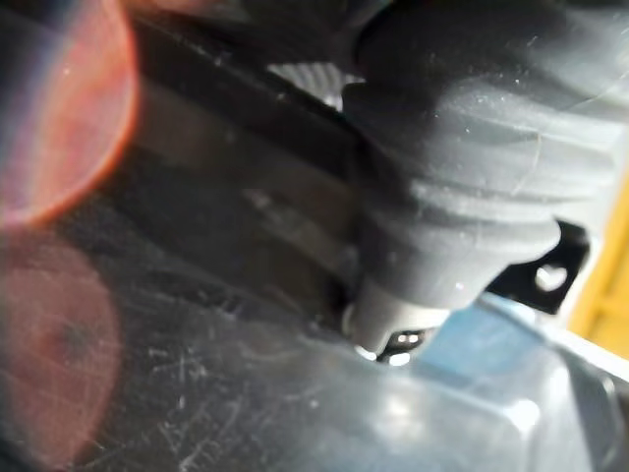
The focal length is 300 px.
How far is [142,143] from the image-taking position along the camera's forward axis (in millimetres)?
111

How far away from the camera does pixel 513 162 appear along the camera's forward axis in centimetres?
6.1

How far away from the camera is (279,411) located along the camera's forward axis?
11.6 centimetres

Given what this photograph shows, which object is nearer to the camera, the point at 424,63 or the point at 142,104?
the point at 424,63

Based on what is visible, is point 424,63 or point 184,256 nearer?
point 424,63

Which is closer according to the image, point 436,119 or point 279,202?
point 436,119

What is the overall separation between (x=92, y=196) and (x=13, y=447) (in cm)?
11.4

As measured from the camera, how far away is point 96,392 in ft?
0.40

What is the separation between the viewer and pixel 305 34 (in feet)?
0.28

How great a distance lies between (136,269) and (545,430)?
0.18 meters

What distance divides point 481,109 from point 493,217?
22 mm

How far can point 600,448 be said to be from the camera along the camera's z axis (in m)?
0.12

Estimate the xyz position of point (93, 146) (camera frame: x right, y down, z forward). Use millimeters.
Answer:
(-86, -37, 113)

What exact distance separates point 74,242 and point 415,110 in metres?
0.13

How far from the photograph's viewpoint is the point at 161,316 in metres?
0.12

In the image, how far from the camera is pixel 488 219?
0.07m

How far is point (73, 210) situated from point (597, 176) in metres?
0.16

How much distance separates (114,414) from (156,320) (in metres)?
0.04

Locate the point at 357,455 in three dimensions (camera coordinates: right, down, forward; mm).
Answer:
(14, 84, 119)

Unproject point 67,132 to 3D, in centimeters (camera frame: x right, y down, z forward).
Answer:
(-9.5, -4.2, 11.2)

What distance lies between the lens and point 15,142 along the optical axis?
110 millimetres
